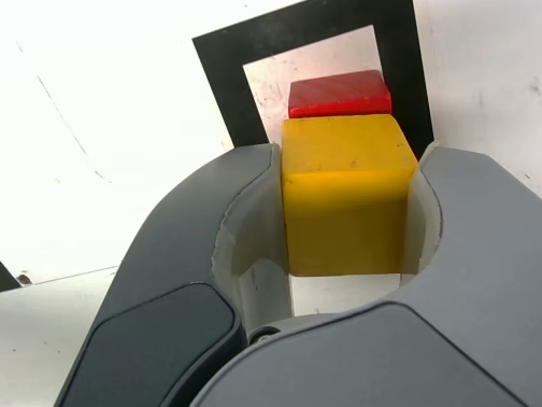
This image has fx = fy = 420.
Query: What's the camera depth reading for the red cube @ (340, 94)? Reply in plain English.
Result: The red cube @ (340, 94) is at a depth of 16.2 cm.
Query: how far away is the surface at (398, 113) from the camera in this shot
Reply in plain English.
Result: The depth of the surface at (398, 113) is 20.0 cm.
Query: please estimate depth for the surface at (414, 43)
Reply in plain English.
Result: Seen from the camera, the surface at (414, 43) lies at a depth of 18.3 cm.
Query: How much is the distance from the surface at (52, 162) to the red cube @ (340, 94)? Reply in plain English.
Result: Straight-line distance, the surface at (52, 162) to the red cube @ (340, 94): 16.0 cm.
Query: How much distance separates the camera from the surface at (154, 52)? Reply in plain English.
Result: Seen from the camera, the surface at (154, 52) lies at a depth of 19.3 cm.
Query: Tell me the distance from the camera to the surface at (80, 169). Reply in plain English.
Result: The surface at (80, 169) lies at roughly 22.8 cm from the camera.
Query: Can you tell how far the surface at (61, 50) is from the camera? Reply in plain English.
Result: Judging by eye, the surface at (61, 50) is 19.5 cm from the camera.
